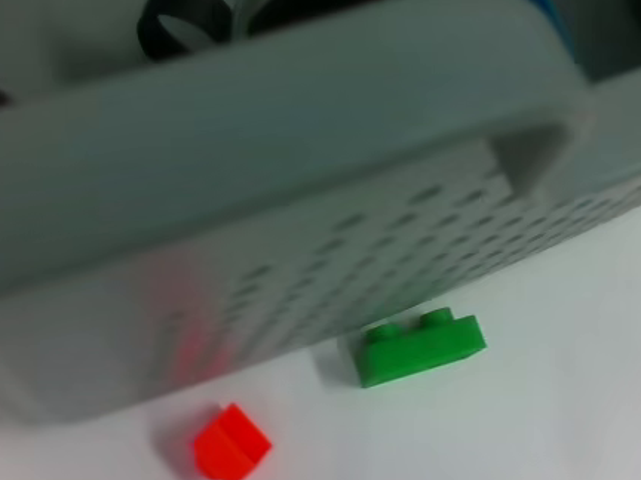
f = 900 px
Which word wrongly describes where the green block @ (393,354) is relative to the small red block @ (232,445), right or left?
left

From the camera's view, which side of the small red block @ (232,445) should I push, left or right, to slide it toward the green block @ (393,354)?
left

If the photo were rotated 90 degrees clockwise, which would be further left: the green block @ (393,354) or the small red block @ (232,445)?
the small red block

